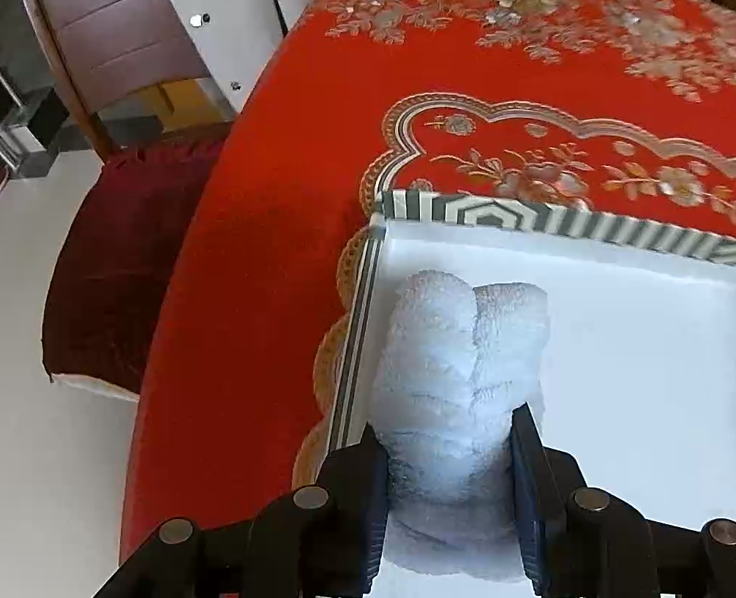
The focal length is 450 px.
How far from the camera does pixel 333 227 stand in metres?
0.21

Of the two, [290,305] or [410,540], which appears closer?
[410,540]

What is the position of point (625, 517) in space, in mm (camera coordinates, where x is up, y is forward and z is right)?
(-39, 62, 43)

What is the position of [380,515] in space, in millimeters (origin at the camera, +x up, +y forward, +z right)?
(-44, 84, 1)

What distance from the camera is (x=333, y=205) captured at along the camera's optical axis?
214 millimetres

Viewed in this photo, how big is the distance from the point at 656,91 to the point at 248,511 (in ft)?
1.08

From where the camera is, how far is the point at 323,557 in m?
0.07

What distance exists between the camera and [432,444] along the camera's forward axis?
3.92 inches

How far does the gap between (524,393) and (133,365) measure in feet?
1.85

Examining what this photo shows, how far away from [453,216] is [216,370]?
0.390 feet

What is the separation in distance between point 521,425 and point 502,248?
0.10 m

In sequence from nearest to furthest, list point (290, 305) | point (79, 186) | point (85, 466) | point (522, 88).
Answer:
point (290, 305) → point (522, 88) → point (85, 466) → point (79, 186)

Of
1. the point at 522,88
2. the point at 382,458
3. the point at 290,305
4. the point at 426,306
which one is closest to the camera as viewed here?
the point at 382,458

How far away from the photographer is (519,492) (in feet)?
0.28

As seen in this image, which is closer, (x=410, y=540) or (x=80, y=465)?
(x=410, y=540)

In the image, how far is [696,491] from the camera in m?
0.14

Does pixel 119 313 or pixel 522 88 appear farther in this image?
pixel 119 313

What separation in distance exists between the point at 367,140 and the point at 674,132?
0.605ft

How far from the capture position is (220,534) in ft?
0.24

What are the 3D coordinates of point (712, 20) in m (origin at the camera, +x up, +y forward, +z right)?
(0.269, 0.268, 0.304)

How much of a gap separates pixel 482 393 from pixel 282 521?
5.8 centimetres

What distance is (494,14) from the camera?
0.885ft

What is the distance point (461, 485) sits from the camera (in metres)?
0.10
